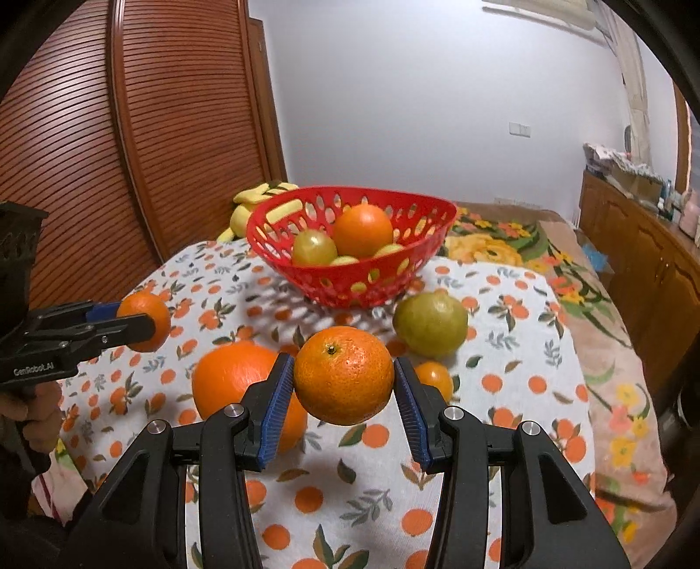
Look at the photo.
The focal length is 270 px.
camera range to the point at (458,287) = 323 millimetres
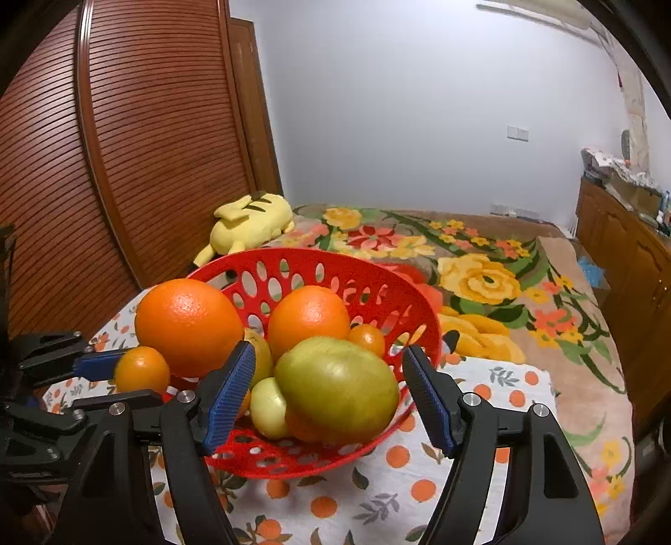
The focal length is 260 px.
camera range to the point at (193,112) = 775 millimetres
